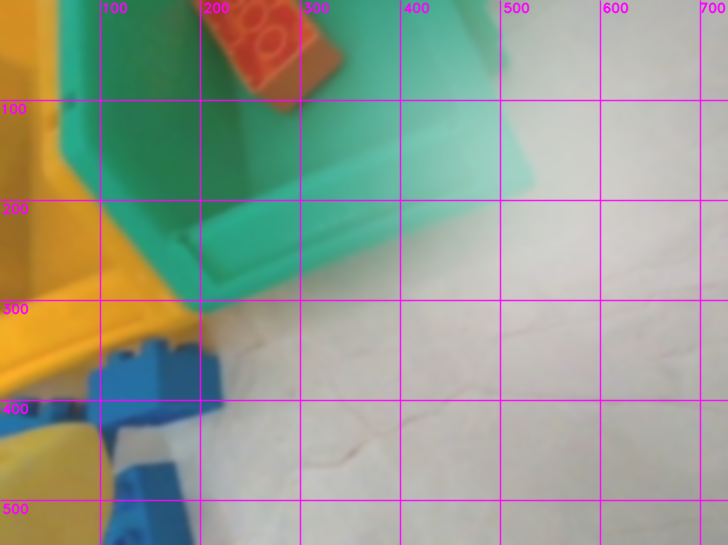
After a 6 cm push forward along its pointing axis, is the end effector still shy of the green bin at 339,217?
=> yes
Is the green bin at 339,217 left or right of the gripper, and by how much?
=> 3.3 cm to the left
